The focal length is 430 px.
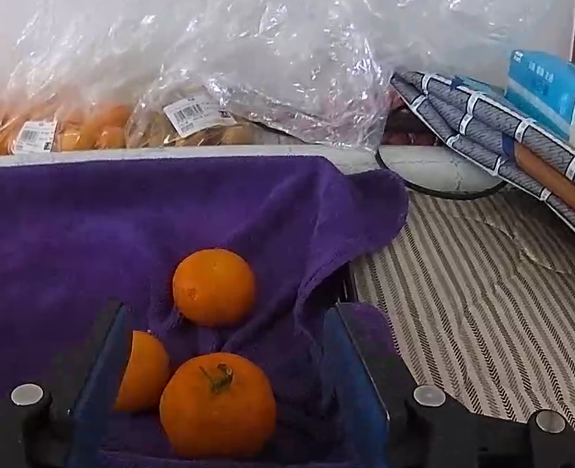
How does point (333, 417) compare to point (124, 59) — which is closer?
point (333, 417)

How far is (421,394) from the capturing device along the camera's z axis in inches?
3.22

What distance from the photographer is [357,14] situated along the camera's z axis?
26.1cm

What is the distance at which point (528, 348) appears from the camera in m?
0.197

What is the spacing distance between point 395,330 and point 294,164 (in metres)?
0.123

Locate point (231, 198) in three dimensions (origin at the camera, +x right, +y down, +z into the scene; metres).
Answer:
(-0.036, -0.023, 0.275)

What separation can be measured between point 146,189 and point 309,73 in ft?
0.483

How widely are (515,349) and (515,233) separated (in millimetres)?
107

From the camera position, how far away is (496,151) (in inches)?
10.39

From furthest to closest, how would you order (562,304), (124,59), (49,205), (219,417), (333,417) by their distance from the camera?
(124,59) → (49,205) → (562,304) → (333,417) → (219,417)

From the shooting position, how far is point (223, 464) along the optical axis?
0.122 meters

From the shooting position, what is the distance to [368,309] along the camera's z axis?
17.4cm

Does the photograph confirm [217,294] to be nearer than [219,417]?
No

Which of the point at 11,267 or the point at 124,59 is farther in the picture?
the point at 124,59

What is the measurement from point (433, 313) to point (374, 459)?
15.8cm

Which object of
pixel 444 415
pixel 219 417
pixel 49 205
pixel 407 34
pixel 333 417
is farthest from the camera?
pixel 49 205

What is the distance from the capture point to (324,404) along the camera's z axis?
0.164 meters

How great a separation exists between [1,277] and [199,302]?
14.0cm

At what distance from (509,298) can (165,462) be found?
20.0 centimetres

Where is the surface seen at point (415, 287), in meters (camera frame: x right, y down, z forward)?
(0.073, 0.031, 0.238)

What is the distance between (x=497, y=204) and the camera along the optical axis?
0.304 m

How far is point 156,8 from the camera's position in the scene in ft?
1.171

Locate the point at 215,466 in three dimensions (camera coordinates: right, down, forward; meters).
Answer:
(-0.020, 0.073, 0.121)
